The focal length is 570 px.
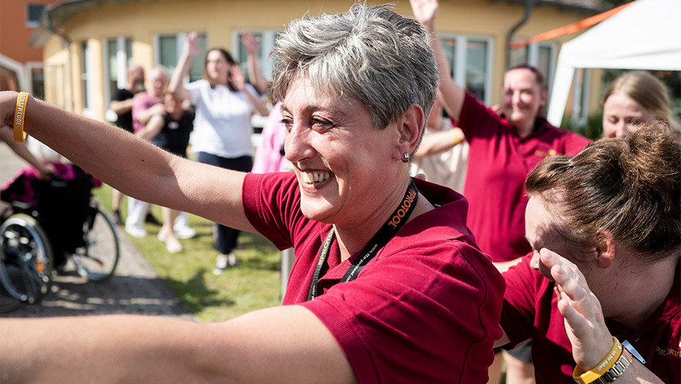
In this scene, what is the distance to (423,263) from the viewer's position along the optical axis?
119 cm

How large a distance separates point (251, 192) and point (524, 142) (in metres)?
2.24

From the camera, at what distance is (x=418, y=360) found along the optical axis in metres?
1.12

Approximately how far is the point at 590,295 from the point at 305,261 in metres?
0.76

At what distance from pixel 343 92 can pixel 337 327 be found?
0.55 m

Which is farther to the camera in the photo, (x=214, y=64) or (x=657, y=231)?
(x=214, y=64)

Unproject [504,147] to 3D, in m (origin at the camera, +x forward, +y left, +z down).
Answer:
(3.46, -0.99, -0.27)

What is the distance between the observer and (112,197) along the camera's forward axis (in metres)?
10.5

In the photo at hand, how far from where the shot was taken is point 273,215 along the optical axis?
186cm

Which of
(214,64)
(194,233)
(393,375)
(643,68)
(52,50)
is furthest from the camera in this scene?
(52,50)

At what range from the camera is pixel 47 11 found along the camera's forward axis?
18094mm

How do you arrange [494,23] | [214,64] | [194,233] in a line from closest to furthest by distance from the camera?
[214,64]
[194,233]
[494,23]

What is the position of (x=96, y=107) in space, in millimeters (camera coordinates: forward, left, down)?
(18422, 7871, -2717)

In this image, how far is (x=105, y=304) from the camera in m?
5.25

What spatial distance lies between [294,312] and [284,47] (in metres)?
0.69

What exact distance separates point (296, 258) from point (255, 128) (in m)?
13.7

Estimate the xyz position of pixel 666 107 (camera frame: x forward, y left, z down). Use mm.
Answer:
(3273, -1868, -483)

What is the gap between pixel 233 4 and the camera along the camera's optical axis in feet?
44.9

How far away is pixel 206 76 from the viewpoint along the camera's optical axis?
6.38 metres

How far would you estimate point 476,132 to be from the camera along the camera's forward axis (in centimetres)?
354

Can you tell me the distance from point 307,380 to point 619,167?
1097 mm

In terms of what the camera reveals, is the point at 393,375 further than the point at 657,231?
No

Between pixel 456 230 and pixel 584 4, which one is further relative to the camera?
pixel 584 4
